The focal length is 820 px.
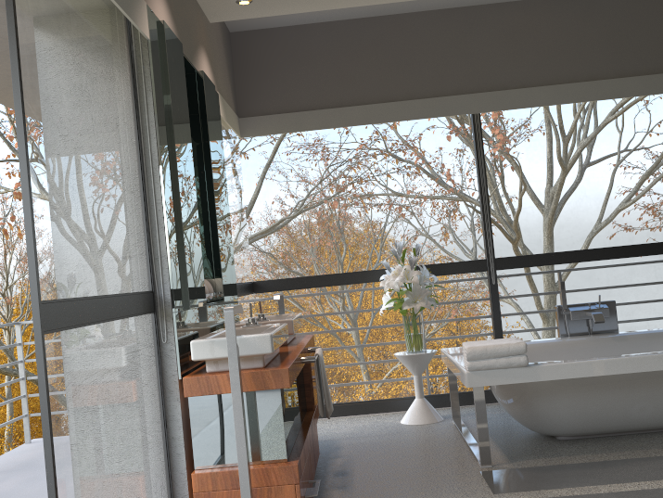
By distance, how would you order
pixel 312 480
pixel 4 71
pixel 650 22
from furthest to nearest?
pixel 650 22 → pixel 4 71 → pixel 312 480

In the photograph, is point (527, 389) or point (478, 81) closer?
point (527, 389)

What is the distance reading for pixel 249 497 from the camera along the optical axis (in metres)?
3.26

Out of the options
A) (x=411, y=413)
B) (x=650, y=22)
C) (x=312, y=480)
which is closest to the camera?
(x=312, y=480)

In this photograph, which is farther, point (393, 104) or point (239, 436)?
point (393, 104)

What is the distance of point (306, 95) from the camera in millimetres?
6267

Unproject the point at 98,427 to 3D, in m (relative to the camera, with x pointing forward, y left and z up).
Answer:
(4.53, 1.29, -0.99)

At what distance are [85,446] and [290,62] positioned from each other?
10.7 feet

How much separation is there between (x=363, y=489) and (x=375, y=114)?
10.1 ft

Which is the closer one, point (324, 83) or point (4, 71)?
point (4, 71)

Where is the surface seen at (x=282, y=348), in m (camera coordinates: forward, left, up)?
(4.44, 0.27, -0.54)

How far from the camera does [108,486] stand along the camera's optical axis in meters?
4.41

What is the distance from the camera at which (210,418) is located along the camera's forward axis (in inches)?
137

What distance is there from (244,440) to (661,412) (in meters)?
2.55

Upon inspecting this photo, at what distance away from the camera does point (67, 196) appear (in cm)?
486

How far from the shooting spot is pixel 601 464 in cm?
414

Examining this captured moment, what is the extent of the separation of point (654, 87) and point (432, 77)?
5.40ft

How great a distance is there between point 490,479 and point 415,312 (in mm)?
1698

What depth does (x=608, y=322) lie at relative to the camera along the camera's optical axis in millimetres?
5635

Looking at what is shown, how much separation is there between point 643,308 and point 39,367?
21.5 ft

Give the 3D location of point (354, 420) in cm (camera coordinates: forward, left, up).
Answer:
(601, -17, -125)

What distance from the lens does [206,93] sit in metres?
4.74

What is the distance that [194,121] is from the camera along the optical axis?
15.4 ft
